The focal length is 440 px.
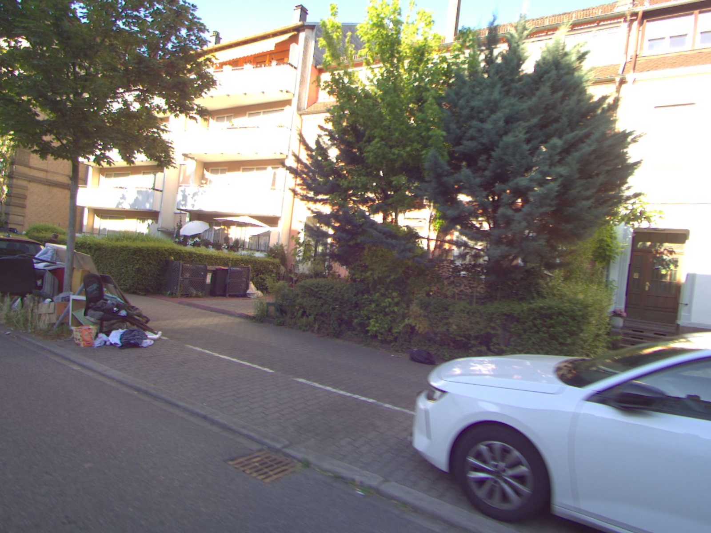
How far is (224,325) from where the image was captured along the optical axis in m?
9.91

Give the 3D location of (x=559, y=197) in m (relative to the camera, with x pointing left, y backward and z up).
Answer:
(-3.33, -7.16, 1.08)

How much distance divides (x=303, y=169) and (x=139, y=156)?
11.3 ft

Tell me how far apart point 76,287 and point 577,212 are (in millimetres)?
8669

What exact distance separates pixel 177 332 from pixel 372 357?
3.82 metres

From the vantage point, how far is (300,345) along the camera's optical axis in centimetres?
858

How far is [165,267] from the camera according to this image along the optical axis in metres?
14.5

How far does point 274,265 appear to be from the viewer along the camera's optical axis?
18.8m

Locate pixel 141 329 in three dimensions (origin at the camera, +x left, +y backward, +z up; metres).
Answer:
(3.64, -7.44, -1.04)

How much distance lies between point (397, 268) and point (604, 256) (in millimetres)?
7710

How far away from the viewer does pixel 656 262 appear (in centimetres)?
1362

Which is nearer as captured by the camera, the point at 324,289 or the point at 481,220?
the point at 481,220

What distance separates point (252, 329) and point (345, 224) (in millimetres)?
3211

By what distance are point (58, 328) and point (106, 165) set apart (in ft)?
9.87

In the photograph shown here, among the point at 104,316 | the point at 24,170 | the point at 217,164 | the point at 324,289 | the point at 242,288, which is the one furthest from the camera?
the point at 24,170

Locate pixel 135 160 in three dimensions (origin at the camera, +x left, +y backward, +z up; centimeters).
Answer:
(432, -867, 200)

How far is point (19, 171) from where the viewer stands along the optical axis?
3048cm

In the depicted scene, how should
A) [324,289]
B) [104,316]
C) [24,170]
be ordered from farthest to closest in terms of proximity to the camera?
[24,170], [324,289], [104,316]

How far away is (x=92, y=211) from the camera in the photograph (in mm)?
29667

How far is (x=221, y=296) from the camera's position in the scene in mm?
16073

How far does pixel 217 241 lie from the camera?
23.3m

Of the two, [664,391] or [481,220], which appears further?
[481,220]

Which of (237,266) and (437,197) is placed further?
(237,266)
